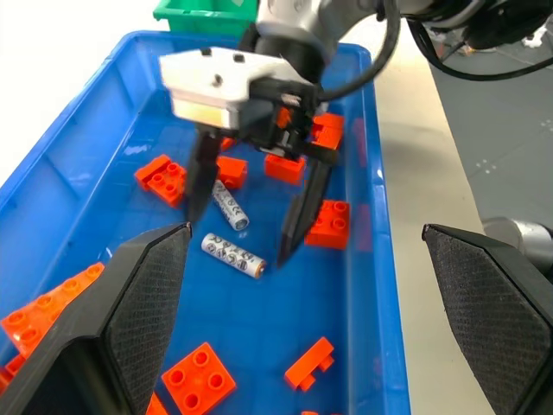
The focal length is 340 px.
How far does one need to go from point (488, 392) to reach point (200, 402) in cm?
14.4

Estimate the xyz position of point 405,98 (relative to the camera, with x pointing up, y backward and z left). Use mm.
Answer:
(124, -373, -145)

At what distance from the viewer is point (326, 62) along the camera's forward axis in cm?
21.4

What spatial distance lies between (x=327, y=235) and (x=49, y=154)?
0.638 feet

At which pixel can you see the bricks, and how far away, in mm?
(328,223), 237 mm

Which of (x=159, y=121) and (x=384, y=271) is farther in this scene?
(x=159, y=121)

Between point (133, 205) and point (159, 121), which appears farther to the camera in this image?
point (159, 121)

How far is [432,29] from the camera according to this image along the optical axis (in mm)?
261

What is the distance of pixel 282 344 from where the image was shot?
0.666 ft

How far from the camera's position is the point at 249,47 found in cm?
21.8

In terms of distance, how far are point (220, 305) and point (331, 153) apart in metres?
0.119

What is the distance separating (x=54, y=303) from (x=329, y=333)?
164mm

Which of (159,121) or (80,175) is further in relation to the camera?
(159,121)

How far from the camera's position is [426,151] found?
32.0 centimetres

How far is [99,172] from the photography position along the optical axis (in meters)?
0.278

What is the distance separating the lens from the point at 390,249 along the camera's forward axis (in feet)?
0.591

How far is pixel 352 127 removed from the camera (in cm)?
28.6

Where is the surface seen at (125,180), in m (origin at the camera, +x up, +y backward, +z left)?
(0.024, -0.279, 0.123)
